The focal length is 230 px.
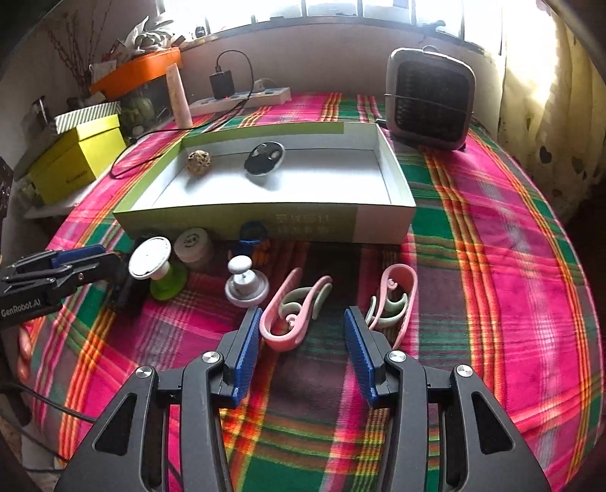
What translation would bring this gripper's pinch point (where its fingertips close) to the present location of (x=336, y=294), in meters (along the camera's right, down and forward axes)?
(0.020, -0.012, 0.009)

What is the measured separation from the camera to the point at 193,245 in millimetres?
149

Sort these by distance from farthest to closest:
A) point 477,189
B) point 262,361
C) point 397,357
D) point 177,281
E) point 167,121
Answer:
point 167,121, point 477,189, point 177,281, point 262,361, point 397,357

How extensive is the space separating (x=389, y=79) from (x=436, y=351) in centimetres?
30.0

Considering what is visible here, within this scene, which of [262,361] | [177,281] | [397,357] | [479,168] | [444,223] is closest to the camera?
[397,357]

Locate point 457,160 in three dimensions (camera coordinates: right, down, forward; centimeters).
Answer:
(20.5, -12.3, 23.8)

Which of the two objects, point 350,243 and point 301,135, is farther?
point 301,135

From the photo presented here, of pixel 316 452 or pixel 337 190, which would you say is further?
pixel 337 190

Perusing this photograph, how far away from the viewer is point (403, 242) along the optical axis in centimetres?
15.7

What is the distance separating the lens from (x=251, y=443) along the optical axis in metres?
0.086

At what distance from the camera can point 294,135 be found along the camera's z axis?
0.239 metres

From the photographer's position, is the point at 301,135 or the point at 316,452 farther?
the point at 301,135

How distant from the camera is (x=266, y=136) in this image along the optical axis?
0.242 m

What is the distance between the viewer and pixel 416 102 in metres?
0.217

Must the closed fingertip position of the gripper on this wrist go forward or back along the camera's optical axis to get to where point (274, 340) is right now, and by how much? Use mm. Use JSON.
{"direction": "back", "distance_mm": 22}

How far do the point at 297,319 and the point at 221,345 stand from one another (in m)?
0.044

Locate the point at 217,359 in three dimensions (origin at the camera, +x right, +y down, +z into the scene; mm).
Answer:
(-30, 38, 75)

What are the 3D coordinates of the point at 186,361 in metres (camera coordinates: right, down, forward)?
(-0.068, 0.064, 0.116)

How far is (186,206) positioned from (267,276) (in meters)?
0.075

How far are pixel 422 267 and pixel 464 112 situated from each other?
0.224 m

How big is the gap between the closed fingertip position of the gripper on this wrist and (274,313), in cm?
1.7

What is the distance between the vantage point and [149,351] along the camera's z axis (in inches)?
4.68

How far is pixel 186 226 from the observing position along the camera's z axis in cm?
16.0

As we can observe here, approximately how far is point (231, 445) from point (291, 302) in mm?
88

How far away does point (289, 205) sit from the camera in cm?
13.7

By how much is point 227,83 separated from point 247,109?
10.5 cm

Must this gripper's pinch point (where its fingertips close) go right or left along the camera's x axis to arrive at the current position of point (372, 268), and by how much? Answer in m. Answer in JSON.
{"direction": "right", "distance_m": 0.046}
